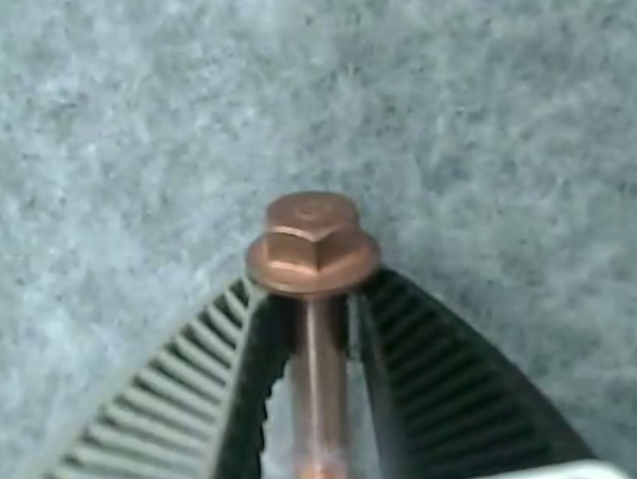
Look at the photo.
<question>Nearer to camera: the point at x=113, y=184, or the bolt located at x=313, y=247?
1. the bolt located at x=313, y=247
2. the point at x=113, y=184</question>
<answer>1.</answer>
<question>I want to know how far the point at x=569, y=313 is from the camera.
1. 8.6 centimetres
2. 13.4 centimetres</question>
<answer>2.</answer>
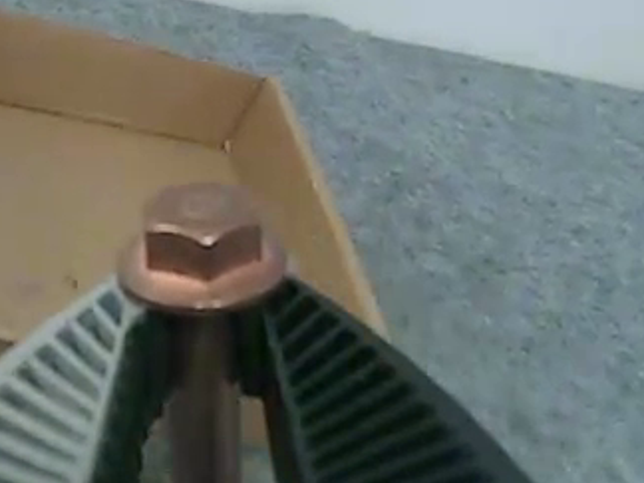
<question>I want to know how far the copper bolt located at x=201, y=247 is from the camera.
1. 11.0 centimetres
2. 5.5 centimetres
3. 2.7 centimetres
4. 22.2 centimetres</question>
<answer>1.</answer>
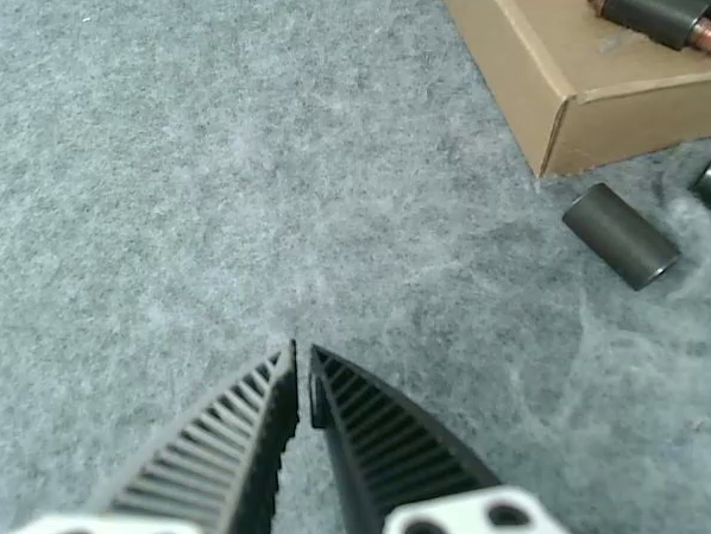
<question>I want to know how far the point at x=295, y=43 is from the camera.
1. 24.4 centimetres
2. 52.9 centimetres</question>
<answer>1.</answer>
